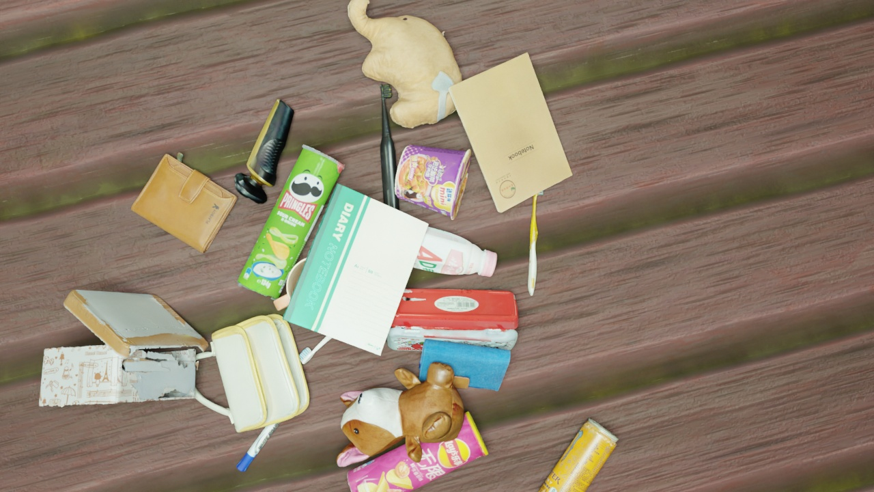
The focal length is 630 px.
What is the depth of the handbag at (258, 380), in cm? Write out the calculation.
Edges: (194, 396), (302, 364)
Actual span across the line of sight ≈ 17.2 cm
Span in the image = √((302 − 194)² + (396 − 364)²) = 113 px
Distance from the camera = focal length × actual span / span in the image = 630 × 17.2 / 113 = 95.9 cm
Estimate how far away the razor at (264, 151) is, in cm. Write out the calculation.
Edges: (291, 108), (245, 197)
Actual span across the line of sight ≈ 15.7 cm
Span in the image = √((291 − 245)² + (197 − 108)²) = 100 px
Distance from the camera = focal length × actual span / span in the image = 630 × 15.7 / 100 = 98.9 cm
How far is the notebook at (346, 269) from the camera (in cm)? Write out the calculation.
Edges: (382, 202), (328, 337)
Actual span across the line of sight ≈ 21.0 cm
Span in the image = √((382 − 328)² + (337 − 202)²) = 145 px
Distance from the camera = focal length × actual span / span in the image = 630 × 21.0 / 145 = 91.2 cm
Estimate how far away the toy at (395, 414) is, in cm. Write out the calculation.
Edges: (342, 414), (465, 414)
Actual span across the line of sight ≈ 18.1 cm
Span in the image = 465 − 342 = 123 px
Distance from the camera = focal length × actual span / span in the image = 630 × 18.1 / 123 = 92.7 cm
